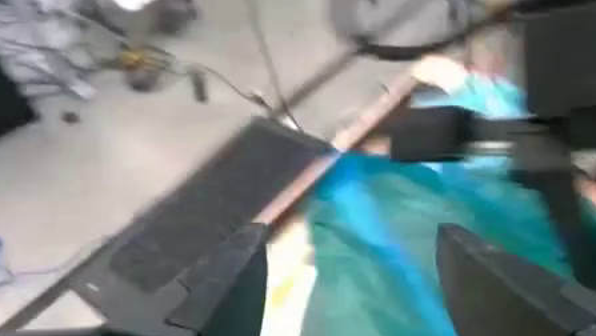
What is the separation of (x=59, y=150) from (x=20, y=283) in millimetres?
743

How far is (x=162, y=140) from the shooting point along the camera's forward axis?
6.862 ft

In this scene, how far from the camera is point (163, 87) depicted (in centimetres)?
240.7

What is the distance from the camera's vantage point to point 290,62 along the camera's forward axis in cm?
244.8

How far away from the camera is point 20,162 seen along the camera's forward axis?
209.4 centimetres

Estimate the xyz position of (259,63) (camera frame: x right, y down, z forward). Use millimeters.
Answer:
(-217, -594, 2470)

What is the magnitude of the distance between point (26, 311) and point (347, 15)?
90.68 inches

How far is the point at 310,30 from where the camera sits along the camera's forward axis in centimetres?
268.0

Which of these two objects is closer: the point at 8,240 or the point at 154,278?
the point at 154,278

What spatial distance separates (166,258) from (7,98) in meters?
1.808

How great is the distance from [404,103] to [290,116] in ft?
4.318

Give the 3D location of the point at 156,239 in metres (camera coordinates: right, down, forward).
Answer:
(-0.300, 0.152, 0.934)

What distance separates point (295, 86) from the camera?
7.488 feet

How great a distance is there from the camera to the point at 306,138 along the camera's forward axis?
110.2cm

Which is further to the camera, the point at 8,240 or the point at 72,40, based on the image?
the point at 72,40

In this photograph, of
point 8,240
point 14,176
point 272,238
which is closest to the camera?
point 272,238

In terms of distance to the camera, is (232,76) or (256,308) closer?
(256,308)

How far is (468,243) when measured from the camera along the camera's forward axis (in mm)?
90

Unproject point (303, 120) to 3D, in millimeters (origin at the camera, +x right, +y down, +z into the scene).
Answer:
(28, -226, 2069)

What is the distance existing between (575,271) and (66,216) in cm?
195.4

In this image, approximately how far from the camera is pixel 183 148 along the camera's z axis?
2.027 meters

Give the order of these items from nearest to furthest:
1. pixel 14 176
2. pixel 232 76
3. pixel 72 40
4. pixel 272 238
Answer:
pixel 272 238 → pixel 14 176 → pixel 232 76 → pixel 72 40

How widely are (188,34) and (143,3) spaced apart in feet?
1.093
